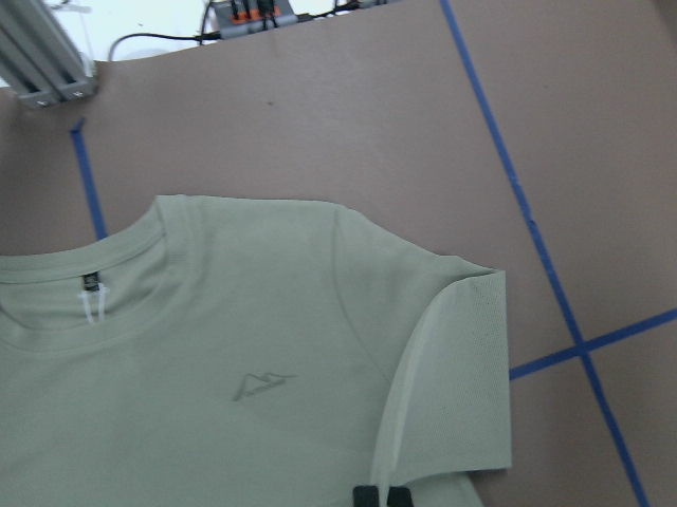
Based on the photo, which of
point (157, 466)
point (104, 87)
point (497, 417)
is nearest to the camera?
point (157, 466)

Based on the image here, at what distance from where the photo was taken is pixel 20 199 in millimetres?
446

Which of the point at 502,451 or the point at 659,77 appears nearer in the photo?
the point at 502,451

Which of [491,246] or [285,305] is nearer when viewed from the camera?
[285,305]

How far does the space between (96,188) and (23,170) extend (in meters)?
0.068

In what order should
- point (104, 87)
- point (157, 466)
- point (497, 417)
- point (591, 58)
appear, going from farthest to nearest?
point (591, 58), point (104, 87), point (497, 417), point (157, 466)

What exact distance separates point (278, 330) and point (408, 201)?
0.582 feet

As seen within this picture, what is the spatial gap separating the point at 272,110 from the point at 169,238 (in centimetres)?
16.1

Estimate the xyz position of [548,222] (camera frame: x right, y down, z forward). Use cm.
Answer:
(21.0, -3.0, 49.2)

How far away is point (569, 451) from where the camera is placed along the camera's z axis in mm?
446

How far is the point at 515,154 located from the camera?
1.655 feet

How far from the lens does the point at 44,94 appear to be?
441 millimetres

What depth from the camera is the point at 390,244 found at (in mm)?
471

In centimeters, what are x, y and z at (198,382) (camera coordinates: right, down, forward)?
(-12.3, 11.5, 42.7)

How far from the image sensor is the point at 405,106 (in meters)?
0.504

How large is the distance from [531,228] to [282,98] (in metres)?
0.281

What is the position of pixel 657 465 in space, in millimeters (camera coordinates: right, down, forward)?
(295, 198, 451)

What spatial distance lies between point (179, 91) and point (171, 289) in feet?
0.646

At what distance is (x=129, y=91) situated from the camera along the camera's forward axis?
47.6 centimetres

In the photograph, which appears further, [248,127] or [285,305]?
[248,127]

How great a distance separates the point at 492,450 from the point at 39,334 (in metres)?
0.409

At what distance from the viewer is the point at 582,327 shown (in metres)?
0.472

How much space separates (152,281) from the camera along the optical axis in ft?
1.450
